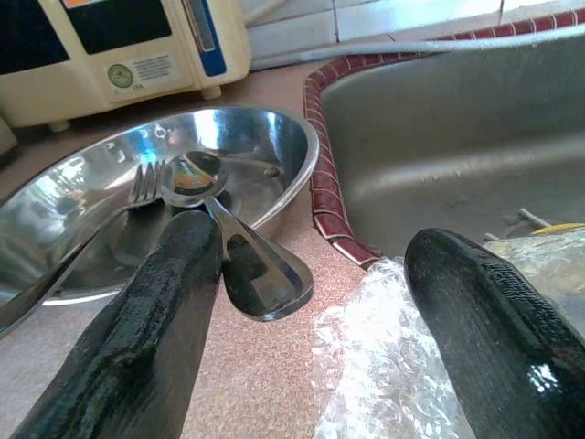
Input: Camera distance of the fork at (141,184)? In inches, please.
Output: 8.5 inches
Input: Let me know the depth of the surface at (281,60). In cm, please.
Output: 39.9 centimetres
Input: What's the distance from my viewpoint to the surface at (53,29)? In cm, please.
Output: 28.3 centimetres
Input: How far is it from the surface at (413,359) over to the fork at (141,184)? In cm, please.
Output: 17.8 centimetres
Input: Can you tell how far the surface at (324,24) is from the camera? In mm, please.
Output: 435 millimetres
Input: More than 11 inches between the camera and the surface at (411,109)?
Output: yes
